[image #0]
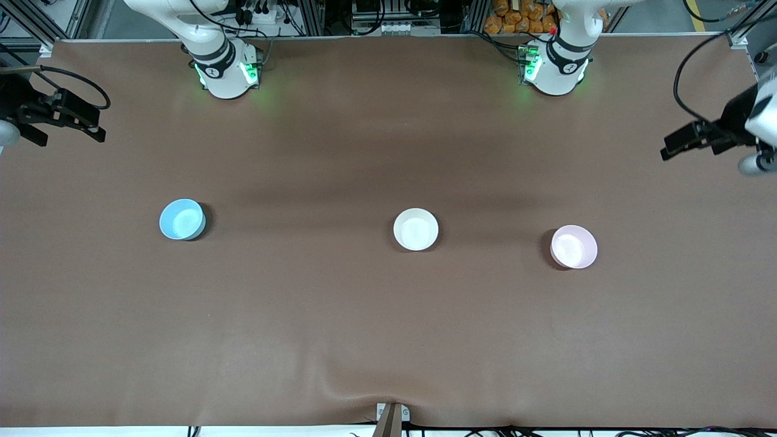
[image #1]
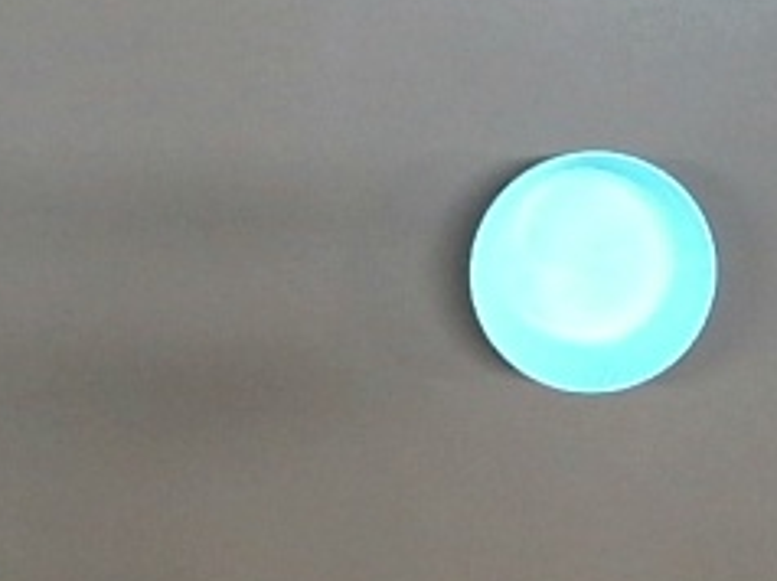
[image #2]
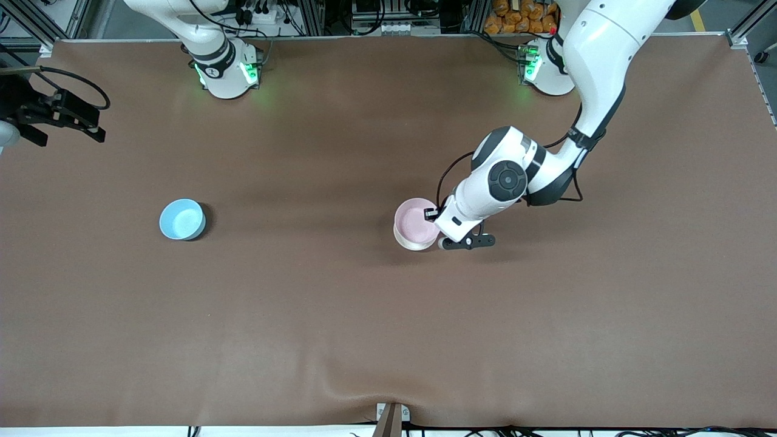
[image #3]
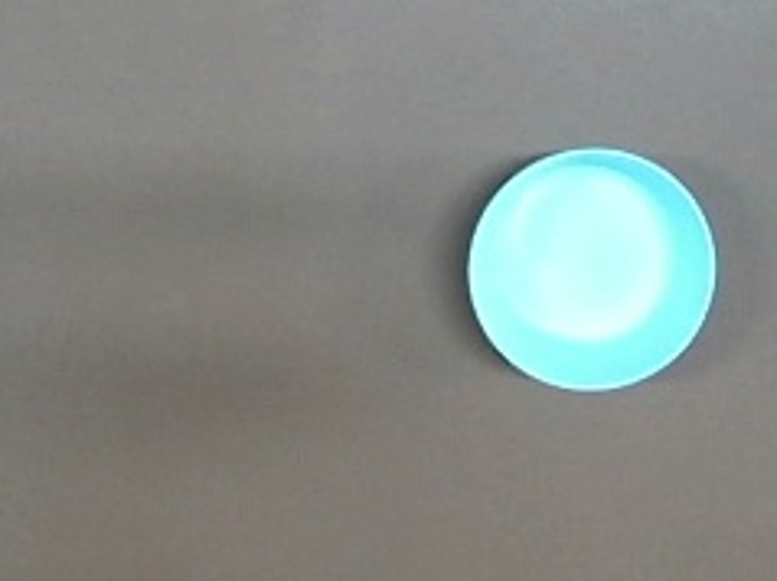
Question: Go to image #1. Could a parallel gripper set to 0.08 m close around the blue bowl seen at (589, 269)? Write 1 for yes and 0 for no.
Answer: 0

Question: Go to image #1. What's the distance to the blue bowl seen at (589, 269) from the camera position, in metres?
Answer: Roughly 0.651 m

